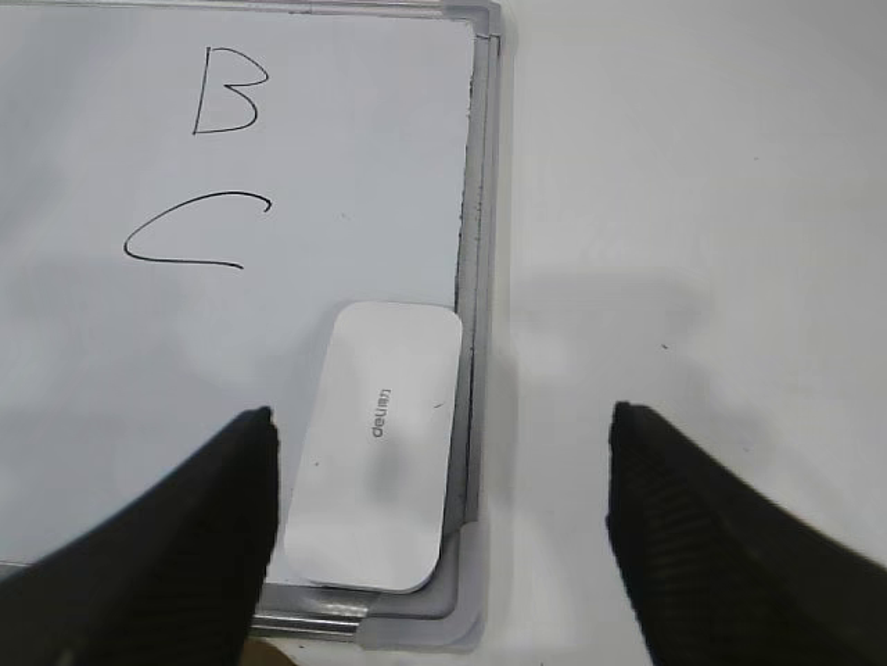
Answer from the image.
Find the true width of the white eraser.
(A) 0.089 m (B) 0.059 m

B

